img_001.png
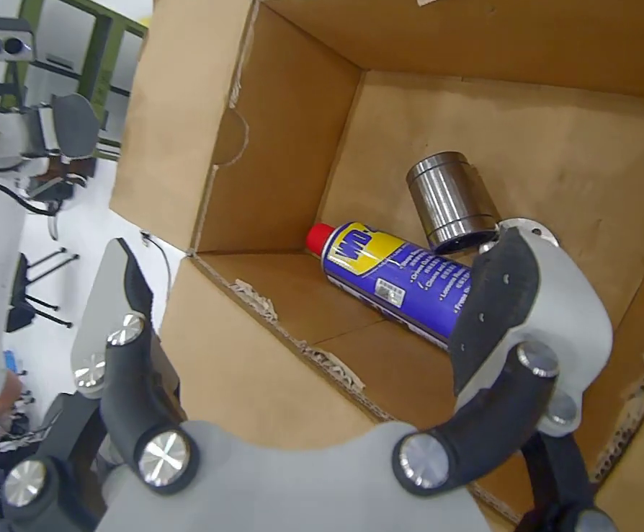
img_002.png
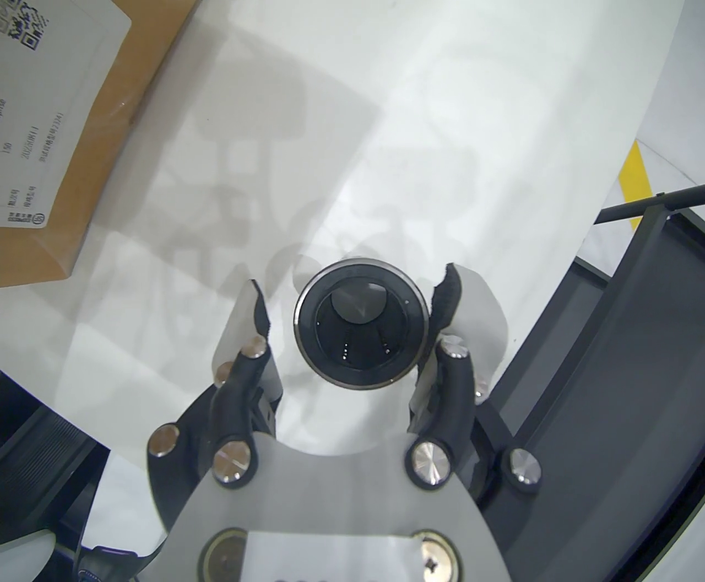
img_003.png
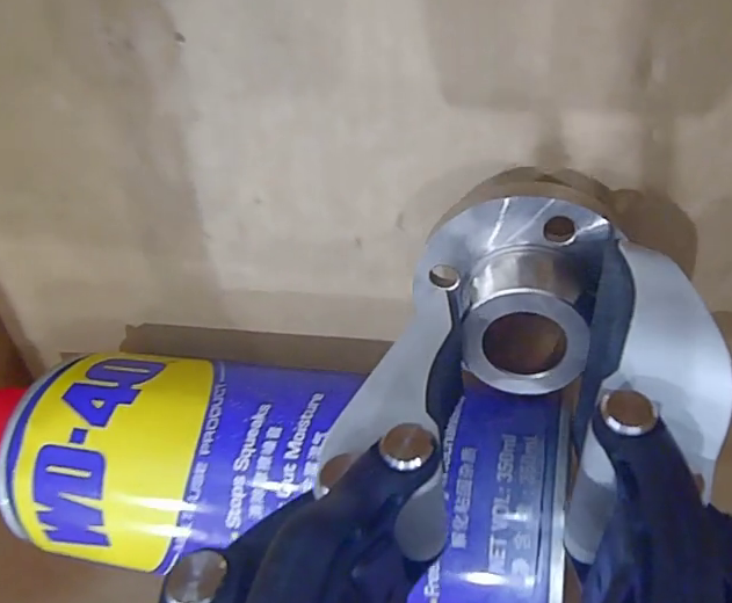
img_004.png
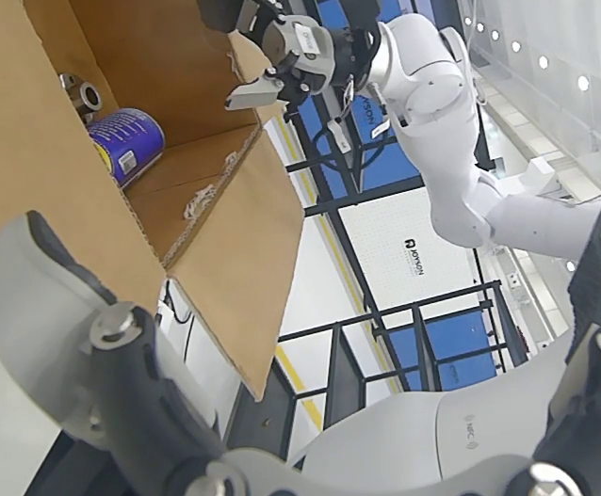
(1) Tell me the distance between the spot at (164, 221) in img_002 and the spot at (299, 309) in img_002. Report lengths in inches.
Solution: Somewhere around 5.3 in.
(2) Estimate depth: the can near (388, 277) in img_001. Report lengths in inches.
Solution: The camera is 11.0 in from the can near (388, 277) in img_001.
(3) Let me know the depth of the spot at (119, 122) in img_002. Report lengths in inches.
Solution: Somewhere near 6.1 in.
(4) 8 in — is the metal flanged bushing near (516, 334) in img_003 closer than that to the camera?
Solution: yes
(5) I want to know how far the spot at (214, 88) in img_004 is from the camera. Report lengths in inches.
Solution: Looks like 20.6 in.
